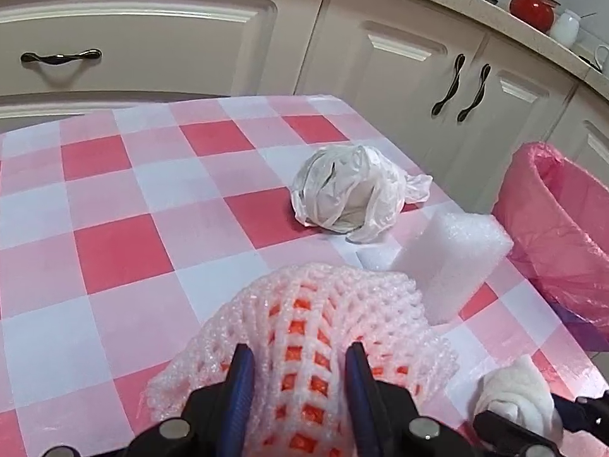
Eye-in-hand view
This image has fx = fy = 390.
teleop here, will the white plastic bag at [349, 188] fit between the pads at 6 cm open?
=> no
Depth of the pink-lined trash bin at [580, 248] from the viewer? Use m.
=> 0.279 m
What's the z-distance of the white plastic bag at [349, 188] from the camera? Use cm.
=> 25.0 cm
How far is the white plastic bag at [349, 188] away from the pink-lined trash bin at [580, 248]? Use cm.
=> 22.0 cm
